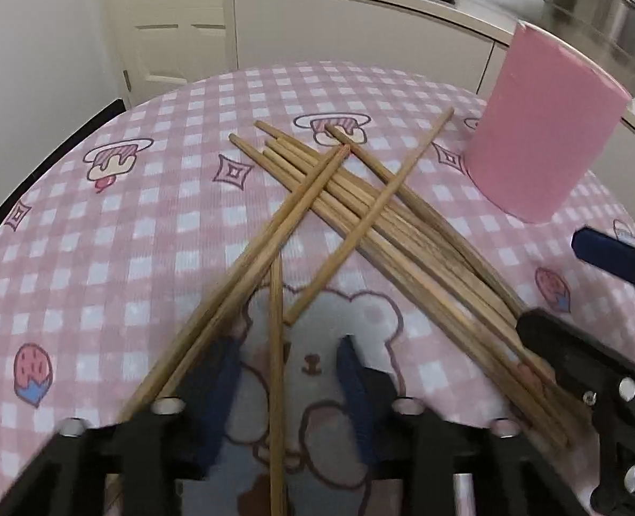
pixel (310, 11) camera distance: 0.369 m
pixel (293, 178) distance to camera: 0.176 m
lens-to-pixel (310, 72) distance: 0.262 m
